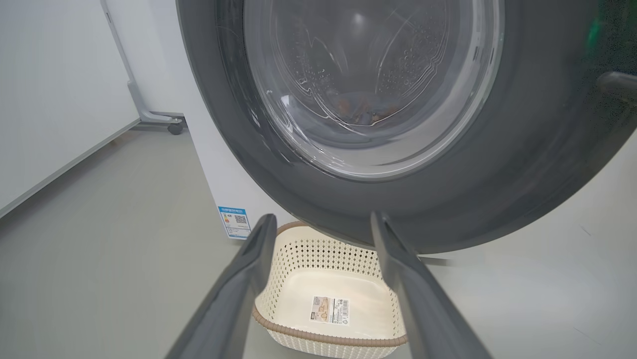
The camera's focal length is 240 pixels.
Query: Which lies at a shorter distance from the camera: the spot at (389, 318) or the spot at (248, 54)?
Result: the spot at (248, 54)
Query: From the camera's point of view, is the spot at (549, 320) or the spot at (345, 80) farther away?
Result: the spot at (549, 320)
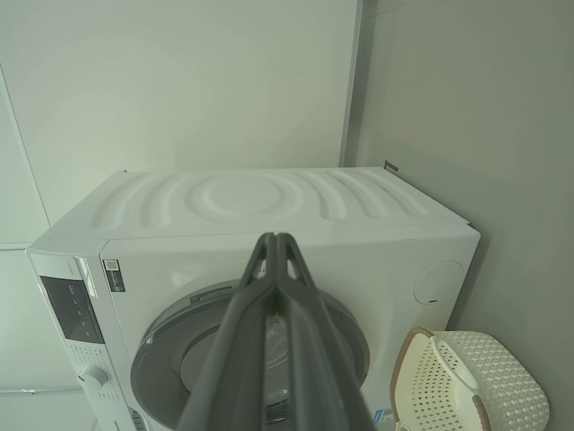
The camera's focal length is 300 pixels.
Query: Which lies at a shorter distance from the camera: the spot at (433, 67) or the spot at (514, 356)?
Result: the spot at (514, 356)
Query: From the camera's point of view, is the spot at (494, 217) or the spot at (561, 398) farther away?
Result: the spot at (494, 217)
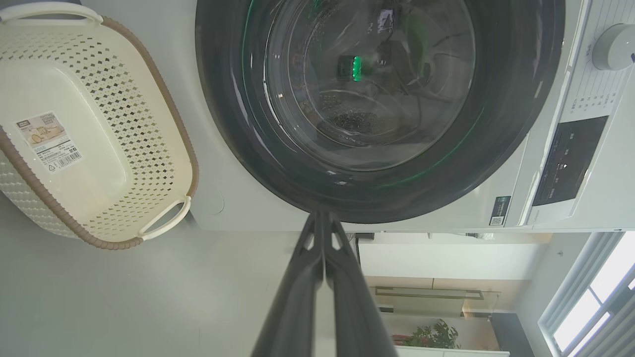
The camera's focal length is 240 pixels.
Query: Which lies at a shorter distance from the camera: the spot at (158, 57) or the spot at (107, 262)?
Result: the spot at (158, 57)
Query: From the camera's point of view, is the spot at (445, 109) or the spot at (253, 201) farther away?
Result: the spot at (253, 201)
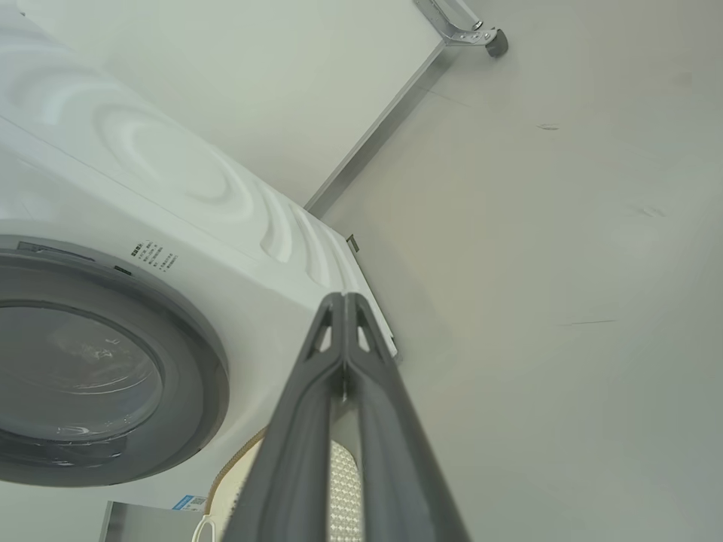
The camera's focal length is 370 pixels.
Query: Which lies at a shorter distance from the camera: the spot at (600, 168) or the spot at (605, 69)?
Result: the spot at (600, 168)
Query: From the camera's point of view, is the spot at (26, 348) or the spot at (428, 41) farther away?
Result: the spot at (428, 41)
